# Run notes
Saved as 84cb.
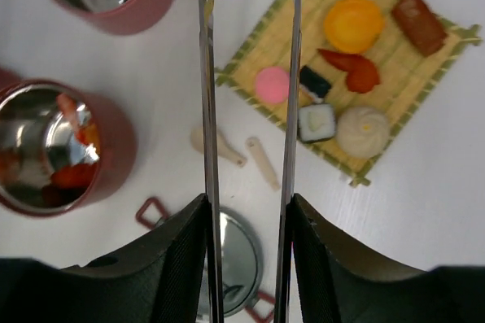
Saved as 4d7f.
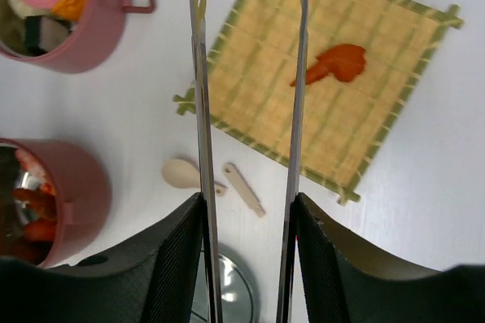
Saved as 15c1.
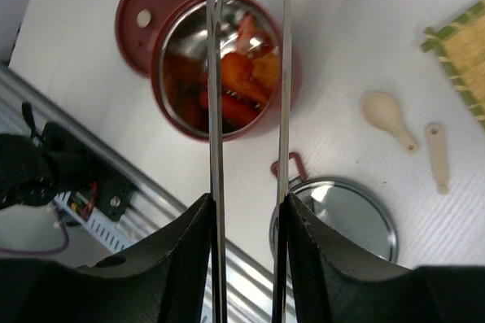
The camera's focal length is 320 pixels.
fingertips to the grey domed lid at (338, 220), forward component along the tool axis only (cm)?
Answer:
9.2
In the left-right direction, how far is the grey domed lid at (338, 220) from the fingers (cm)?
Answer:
9.6 right
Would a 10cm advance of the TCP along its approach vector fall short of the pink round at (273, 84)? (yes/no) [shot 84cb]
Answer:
Yes
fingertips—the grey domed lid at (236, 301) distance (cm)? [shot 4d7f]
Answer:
26.4
